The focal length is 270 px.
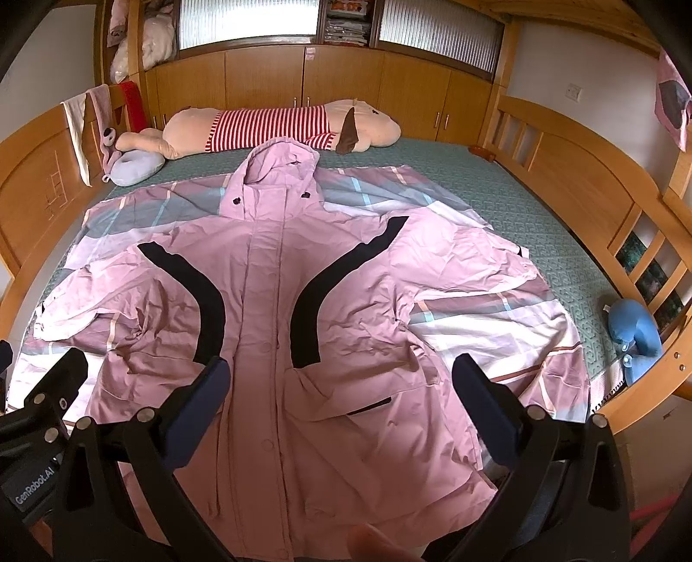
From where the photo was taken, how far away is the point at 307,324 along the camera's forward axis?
415 mm

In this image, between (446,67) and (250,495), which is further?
(446,67)

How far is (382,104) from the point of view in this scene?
1.155 meters

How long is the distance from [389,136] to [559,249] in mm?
843

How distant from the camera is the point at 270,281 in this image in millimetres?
475

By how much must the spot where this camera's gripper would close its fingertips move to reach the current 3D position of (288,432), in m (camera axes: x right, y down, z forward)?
(-0.070, 0.154, 0.164)

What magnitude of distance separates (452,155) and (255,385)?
1340 mm

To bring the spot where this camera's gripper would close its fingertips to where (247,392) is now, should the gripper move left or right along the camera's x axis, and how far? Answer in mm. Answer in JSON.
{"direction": "left", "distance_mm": 131}

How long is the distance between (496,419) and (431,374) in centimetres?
30.5

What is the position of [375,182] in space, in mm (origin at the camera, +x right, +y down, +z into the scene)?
(105, -317, 802)

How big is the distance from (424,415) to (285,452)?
18.0cm

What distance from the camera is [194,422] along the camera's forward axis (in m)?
0.071

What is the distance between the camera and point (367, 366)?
1.181 ft

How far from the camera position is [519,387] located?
37.8cm

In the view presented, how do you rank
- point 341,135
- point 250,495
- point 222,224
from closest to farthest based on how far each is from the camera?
point 250,495
point 222,224
point 341,135

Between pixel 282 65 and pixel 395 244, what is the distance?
1114mm

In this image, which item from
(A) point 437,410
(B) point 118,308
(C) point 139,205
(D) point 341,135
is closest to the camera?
(A) point 437,410

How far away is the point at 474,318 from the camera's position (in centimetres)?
47.2

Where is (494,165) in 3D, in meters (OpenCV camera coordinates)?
(0.845, -0.646, 1.198)

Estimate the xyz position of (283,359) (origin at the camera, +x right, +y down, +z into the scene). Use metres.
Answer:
(-0.086, 0.112, 0.369)

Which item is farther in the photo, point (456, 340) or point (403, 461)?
point (456, 340)

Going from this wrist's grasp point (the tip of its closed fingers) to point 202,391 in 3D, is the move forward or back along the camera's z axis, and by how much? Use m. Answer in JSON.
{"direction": "back", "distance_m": 0.049}

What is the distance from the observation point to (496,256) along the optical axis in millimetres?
567

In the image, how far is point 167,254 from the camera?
19.02 inches

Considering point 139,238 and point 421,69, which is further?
point 421,69

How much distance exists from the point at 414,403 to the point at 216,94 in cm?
145.7

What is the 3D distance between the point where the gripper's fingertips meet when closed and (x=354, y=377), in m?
0.236
